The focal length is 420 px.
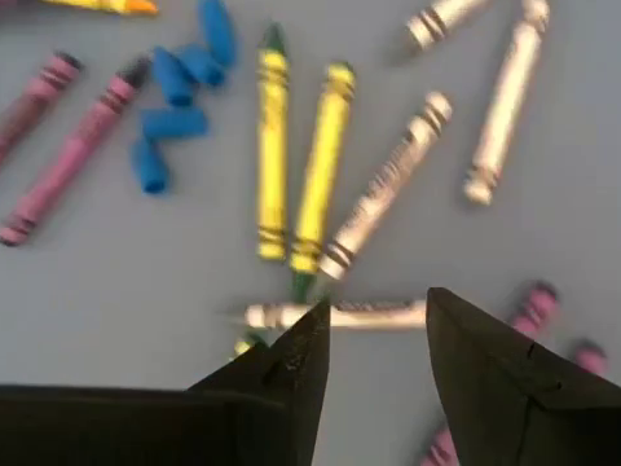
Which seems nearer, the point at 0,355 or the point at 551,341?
the point at 551,341

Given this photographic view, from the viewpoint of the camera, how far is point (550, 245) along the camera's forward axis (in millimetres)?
151

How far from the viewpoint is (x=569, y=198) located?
151 millimetres

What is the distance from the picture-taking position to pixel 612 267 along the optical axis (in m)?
0.148

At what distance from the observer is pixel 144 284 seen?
6.57 inches

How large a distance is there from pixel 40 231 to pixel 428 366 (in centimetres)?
16.2

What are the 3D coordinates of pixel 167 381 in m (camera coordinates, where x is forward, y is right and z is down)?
(0.163, -0.055, 0.057)

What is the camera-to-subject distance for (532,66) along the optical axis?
156mm

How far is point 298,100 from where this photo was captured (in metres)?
0.165

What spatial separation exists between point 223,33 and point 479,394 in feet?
0.500

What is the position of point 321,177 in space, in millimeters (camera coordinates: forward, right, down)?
(156, 4, -20)

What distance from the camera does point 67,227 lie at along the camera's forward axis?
0.172m

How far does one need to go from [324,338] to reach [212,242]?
0.092 m

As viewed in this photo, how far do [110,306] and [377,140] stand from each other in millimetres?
123

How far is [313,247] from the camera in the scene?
154 millimetres
